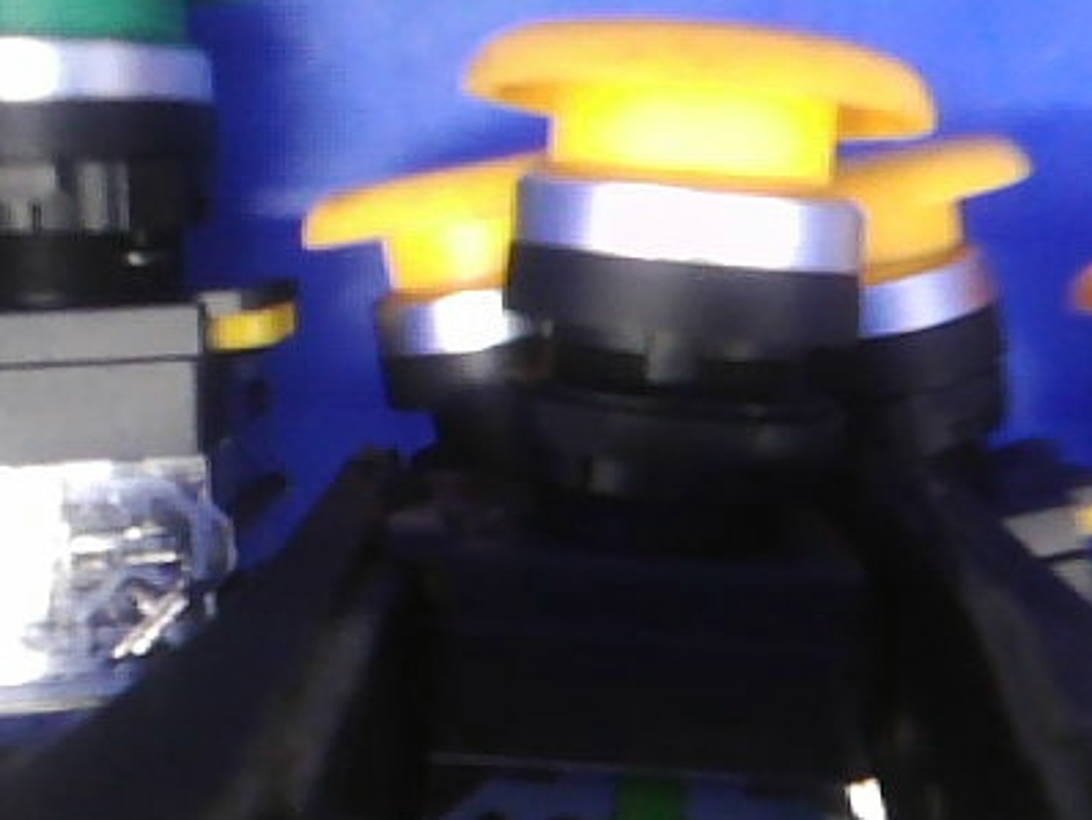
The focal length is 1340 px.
Give me the depth of the orange-yellow round-capped button near (651, 100). Report lengths in inches. Round it.

around 4 inches

check: width of the orange-yellow round-capped button near (651, 100) < 0.93 inches? True or false?

true

